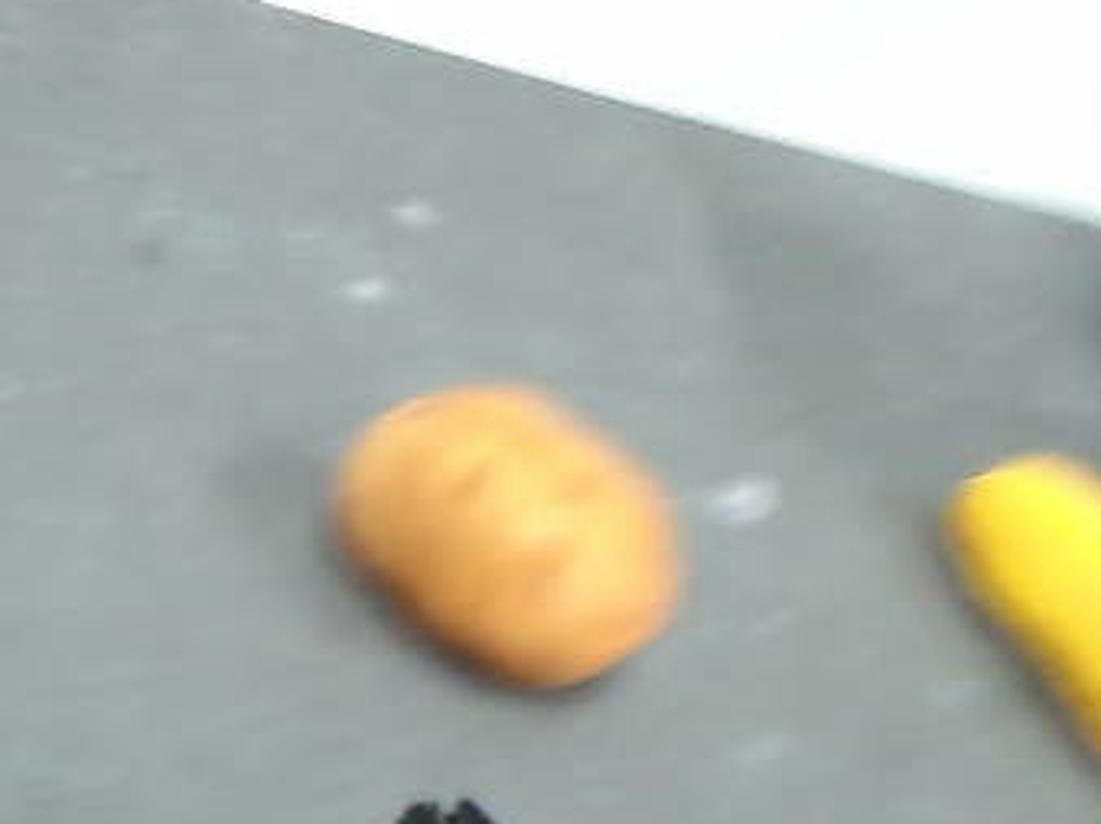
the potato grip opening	8.9 centimetres
